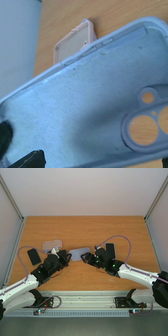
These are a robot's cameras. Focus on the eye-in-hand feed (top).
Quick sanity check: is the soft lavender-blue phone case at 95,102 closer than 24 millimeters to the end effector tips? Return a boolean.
False
